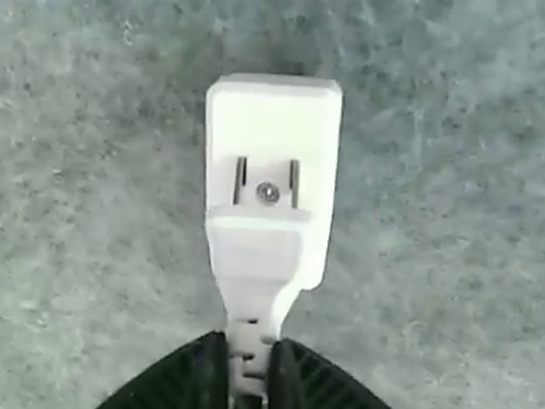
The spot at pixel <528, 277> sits 15.9 centimetres from the camera.
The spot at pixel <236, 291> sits 13.0 centimetres from the camera.
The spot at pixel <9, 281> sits 18.5 centimetres from the camera.
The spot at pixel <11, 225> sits 17.8 centimetres from the camera.
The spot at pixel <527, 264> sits 15.8 centimetres from the camera.
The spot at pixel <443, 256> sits 16.1 centimetres from the camera.
